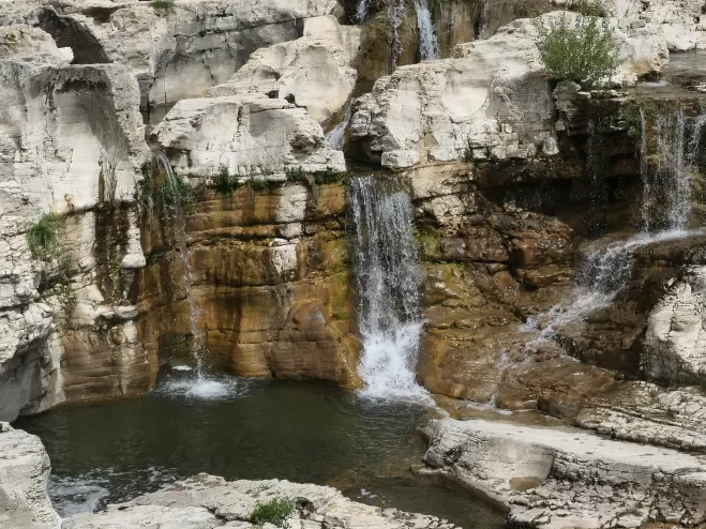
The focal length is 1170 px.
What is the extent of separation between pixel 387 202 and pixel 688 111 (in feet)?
15.5

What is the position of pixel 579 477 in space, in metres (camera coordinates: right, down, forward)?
(2.52, 2.37, 13.07)

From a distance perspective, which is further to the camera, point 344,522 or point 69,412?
point 69,412

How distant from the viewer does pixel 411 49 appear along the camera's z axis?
22.0 meters

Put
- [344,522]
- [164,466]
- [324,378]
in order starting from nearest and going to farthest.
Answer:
[344,522] < [164,466] < [324,378]

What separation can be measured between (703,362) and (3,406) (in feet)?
29.1

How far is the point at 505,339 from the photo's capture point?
658 inches

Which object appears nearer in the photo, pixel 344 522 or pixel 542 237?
pixel 344 522

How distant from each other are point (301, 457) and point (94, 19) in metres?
10.4

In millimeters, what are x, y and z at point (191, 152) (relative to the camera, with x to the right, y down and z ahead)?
(-2354, -1626, 17143)

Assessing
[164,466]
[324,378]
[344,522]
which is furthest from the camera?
[324,378]

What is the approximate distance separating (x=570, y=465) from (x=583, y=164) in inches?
261

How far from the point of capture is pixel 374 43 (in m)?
21.8

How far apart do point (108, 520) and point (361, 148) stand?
9594 mm

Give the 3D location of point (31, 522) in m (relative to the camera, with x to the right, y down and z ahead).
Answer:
(-2.90, 2.33, 10.49)

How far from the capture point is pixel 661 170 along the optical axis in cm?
1789

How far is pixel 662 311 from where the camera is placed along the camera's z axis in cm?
1535

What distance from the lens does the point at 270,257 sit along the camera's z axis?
1691 centimetres

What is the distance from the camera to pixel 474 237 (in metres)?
18.2

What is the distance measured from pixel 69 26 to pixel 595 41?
877cm

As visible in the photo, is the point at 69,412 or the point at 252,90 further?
the point at 252,90

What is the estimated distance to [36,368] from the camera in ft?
51.1

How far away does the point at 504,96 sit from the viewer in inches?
737
